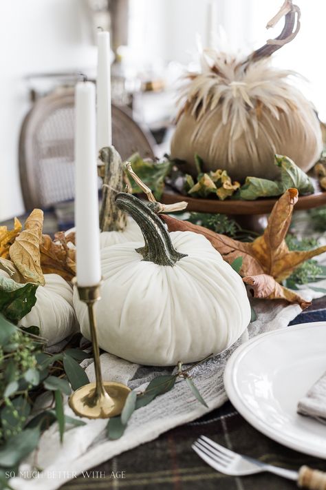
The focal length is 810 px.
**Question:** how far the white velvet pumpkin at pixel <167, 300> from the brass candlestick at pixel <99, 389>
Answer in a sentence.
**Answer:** A straight line from the white velvet pumpkin at pixel <167, 300> to the brass candlestick at pixel <99, 389> would be 11.8 centimeters long.

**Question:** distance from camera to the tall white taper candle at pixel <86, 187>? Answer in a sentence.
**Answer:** The estimated depth of the tall white taper candle at pixel <86, 187> from the camera is 69.9 centimeters.

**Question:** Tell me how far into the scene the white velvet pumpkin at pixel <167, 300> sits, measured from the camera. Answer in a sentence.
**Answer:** The camera sees the white velvet pumpkin at pixel <167, 300> at a depth of 84.1 centimeters.

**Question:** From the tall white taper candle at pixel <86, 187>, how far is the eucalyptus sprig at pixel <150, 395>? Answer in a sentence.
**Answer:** The direct distance between the tall white taper candle at pixel <86, 187> and the eucalyptus sprig at pixel <150, 395> works out to 23.9 centimeters.

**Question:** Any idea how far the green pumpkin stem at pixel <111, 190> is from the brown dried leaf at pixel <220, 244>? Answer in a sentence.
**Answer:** Between the green pumpkin stem at pixel <111, 190> and the brown dried leaf at pixel <220, 244>, the distance is 15.2 centimeters.

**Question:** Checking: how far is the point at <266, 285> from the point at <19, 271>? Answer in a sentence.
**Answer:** A string stretched from the point at <266, 285> to the point at <19, 271> would measure 29.7 centimeters.

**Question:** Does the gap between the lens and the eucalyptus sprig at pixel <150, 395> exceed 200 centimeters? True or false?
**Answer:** False.

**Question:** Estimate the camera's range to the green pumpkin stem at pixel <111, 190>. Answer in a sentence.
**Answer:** Looking through the camera, the green pumpkin stem at pixel <111, 190> is about 101.7 centimeters away.

